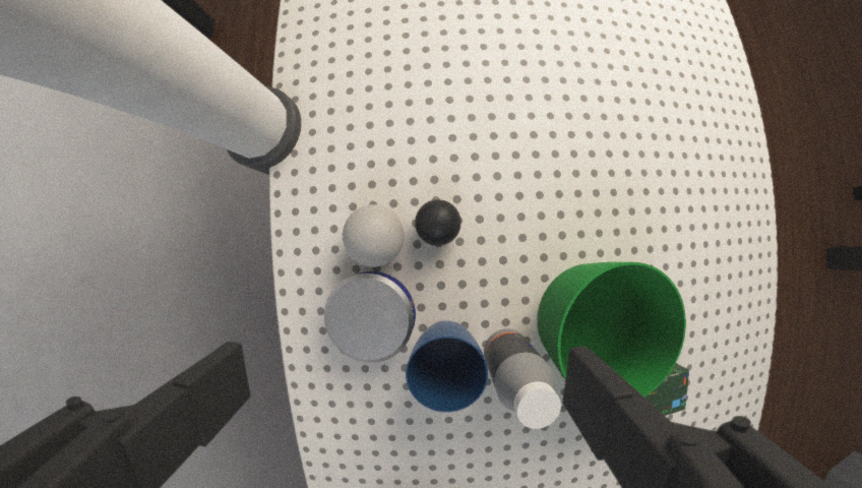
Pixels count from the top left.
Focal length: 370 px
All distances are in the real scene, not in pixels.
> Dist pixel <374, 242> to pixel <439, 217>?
6.0 cm
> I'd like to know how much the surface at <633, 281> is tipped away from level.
85 degrees
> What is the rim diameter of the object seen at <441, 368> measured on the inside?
6.2 cm
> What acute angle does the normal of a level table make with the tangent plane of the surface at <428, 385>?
3 degrees
